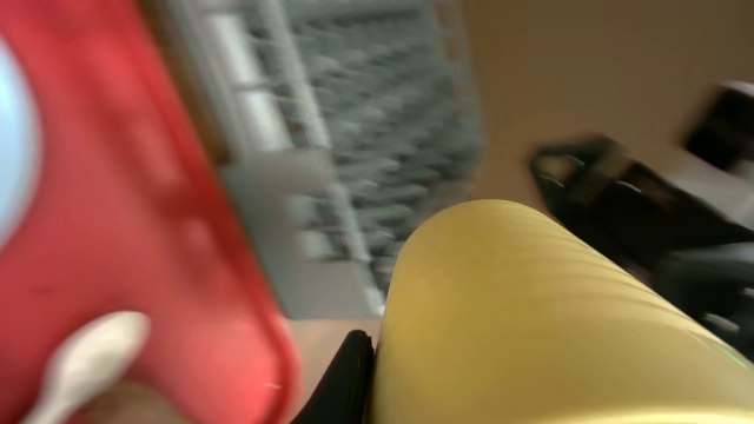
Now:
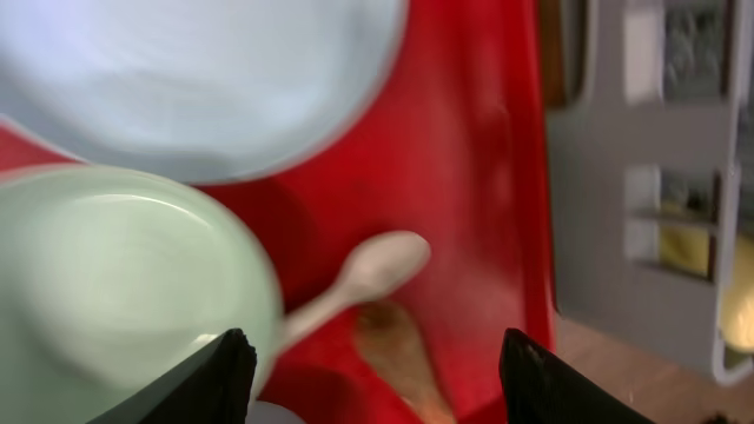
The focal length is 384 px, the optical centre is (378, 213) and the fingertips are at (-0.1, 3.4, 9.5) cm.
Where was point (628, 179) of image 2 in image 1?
[288, 204]
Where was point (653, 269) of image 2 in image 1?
[322, 262]
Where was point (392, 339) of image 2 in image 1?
[132, 417]
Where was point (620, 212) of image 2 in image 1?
[290, 228]
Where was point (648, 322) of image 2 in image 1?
[337, 299]
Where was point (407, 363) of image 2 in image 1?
out of view
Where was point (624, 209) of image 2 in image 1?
[293, 225]
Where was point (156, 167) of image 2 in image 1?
out of view
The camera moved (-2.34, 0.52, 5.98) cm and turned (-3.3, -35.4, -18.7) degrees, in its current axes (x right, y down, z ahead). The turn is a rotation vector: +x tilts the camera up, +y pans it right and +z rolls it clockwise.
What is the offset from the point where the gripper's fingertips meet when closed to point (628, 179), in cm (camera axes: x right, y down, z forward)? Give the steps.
Match in image 1: (288, 204)
Lens distortion: small
Without the rotation = (288, 204) rotated by (3.3, 35.4, 18.7) degrees = (543, 191)
Shift in x = 543 - 628 = -85 px
Pixels from centre = 543 - 378 = 165 px
Depth = (focal length * move right - pixels from centre * move ahead) / shift = (384 * (-2.34) - 165 * 5.98) / (-85) = (-898.56 - 986.7) / (-85) = -1885.26 / (-85) = 22.2 cm
Right of the camera ≈ 14.7 cm
Down from the camera ≈ -2.0 cm
Offset = (right, down, depth) - fingertips = (14.7, -2.0, 22.2) - (-0.1, 3.4, 9.5) = (14.8, -5.4, 12.7) cm
Between the fingers? no
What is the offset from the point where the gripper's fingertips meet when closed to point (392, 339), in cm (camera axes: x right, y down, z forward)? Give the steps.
Match in image 1: (132, 417)
Lens distortion: small, but the shift is too small to rely on once the turn is undone
Depth by eye ≈ 20.4 cm
Right of the camera = (x - centre x) * depth / focal length = (392 - 378) * 20.4 / 384 = 0.7 cm
Down from the camera = (y - centre y) * depth / focal length = (339 - 213) * 20.4 / 384 = 6.7 cm
Offset = (right, down, depth) - fingertips = (0.7, 6.7, 20.4) - (-0.1, 3.4, 9.5) = (0.8, 3.3, 10.9) cm
Between the fingers? no
